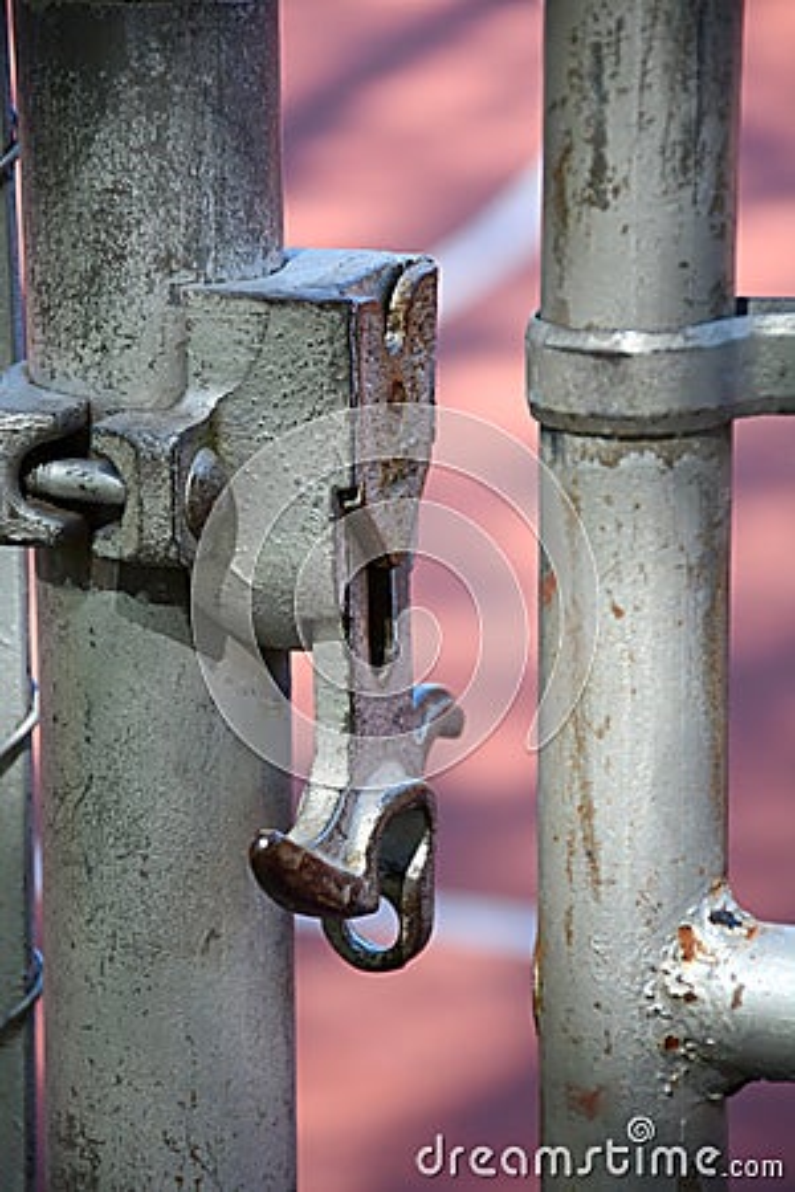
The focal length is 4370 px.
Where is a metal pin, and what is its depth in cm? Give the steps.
Location: (78, 483)
Opposite edges: (25, 478), (125, 488)
Size in the image = sqrt((125 - 25)**2 + (488 - 478)**2) = 100 px
True size ~ 2.3 cm
Distance from the camera = focal length * true size / size in the image = 4370 * 2.3 / 100 = 100.5 cm
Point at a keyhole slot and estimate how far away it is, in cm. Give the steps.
Location: (382, 610)
Opposite edges: (382, 557), (382, 666)
Size in the image = 666 - 557 = 109 px
True size ~ 2.5 cm
Distance from the camera = focal length * true size / size in the image = 4370 * 2.5 / 109 = 100.2 cm
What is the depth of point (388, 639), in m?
0.989
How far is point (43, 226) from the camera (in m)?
0.991
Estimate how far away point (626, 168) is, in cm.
88.5
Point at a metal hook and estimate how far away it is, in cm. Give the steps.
Location: (367, 848)
Opposite edges: (327, 936), (443, 690)
Size in the image = sqrt((443 - 327)**2 + (936 - 690)**2) = 272 px
True size ~ 6.0 cm
Distance from the camera = focal length * true size / size in the image = 4370 * 6.0 / 272 = 96.4 cm
